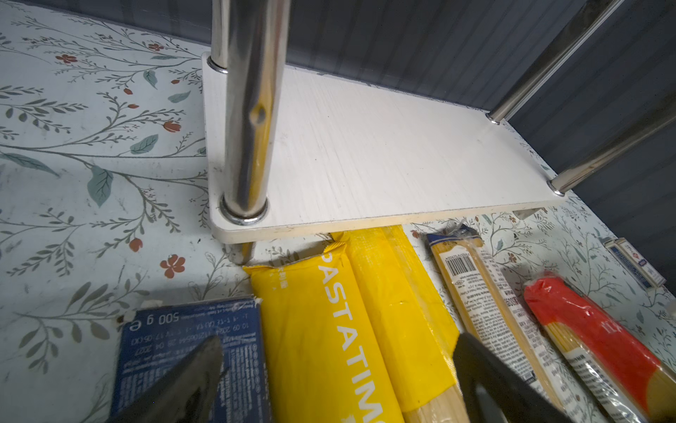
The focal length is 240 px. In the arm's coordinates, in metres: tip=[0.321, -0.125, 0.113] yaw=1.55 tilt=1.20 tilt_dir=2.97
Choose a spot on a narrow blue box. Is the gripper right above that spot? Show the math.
Narrow blue box: pixel (165, 331)
Going straight down, the gripper lands at: (297, 374)
Offset right in the image ~ -0.077 m
Offset up in the image ~ 0.013 m
Image right, in the arm's axes = (cos(yaw), sin(yaw)) = (cos(1.55), sin(1.55)) = (0.021, 1.000)
Image up, in the arm's axes = (-sin(yaw), cos(yaw)) = (-1.000, 0.021)
Move = offset right * image right + offset up * image up = -0.077 * (0.021, 1.000) + 0.013 * (-1.000, 0.021) = (-0.015, -0.077) m
Target = tip + move = (0.321, -0.125) + (-0.015, -0.077) = (0.306, -0.202) m
Distance to move = sqrt((-0.015)**2 + (-0.077)**2) = 0.078 m
Lined up (within 0.02 m)? 0.078 >= 0.02, so no
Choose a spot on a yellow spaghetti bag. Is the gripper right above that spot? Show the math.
Yellow spaghetti bag: pixel (412, 322)
Going straight down, the gripper lands at: (297, 374)
Offset right in the image ~ 0.092 m
Offset up in the image ~ 0.037 m
Image right, in the arm's axes = (cos(yaw), sin(yaw)) = (cos(1.55), sin(1.55)) = (0.021, 1.000)
Image up, in the arm's axes = (-sin(yaw), cos(yaw)) = (-1.000, 0.021)
Move = offset right * image right + offset up * image up = 0.092 * (0.021, 1.000) + 0.037 * (-1.000, 0.021) = (-0.035, 0.093) m
Target = tip + move = (0.321, -0.125) + (-0.035, 0.093) = (0.286, -0.032) m
Distance to move = sqrt((-0.035)**2 + 0.093**2) = 0.099 m
Lined up (within 0.02 m)? 0.099 >= 0.02, so no
